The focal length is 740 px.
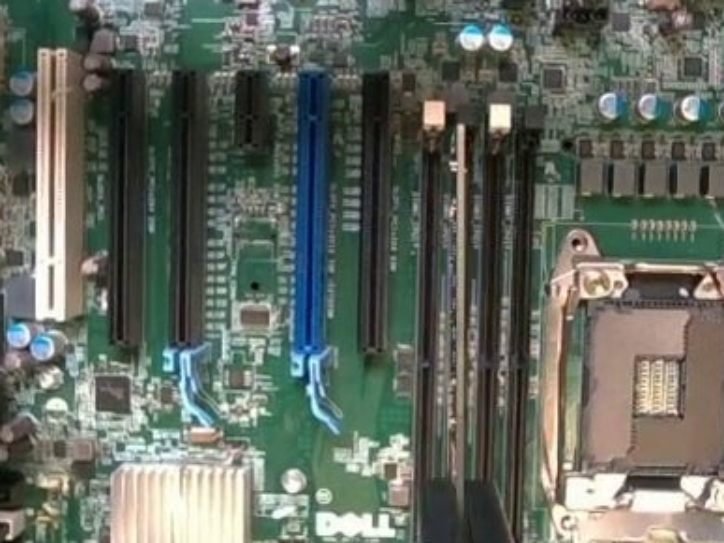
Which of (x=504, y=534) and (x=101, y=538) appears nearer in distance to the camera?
(x=504, y=534)

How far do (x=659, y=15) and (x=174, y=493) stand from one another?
224 mm

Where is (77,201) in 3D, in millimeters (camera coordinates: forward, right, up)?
(244, -93, 23)

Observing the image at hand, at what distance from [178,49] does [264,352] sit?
0.105 meters

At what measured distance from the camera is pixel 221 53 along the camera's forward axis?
0.797ft

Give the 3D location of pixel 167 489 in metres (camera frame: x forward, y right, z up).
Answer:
(0.250, -0.064, -0.071)

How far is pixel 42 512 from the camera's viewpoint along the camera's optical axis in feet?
0.854

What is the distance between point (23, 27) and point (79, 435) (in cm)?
13.8

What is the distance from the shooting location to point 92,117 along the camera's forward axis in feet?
0.806

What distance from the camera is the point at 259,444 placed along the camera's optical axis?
10.01 inches

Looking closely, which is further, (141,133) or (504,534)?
(141,133)

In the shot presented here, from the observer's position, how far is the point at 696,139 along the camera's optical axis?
0.772ft

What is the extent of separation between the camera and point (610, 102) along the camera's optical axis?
8.98 inches

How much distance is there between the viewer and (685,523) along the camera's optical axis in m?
0.239

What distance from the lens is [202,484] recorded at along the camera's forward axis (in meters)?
0.251

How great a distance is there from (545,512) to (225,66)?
184 millimetres

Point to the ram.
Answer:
(461, 313)

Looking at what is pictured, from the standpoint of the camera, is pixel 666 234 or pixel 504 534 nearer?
pixel 504 534

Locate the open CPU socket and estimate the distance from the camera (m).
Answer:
(661, 377), 0.243 m
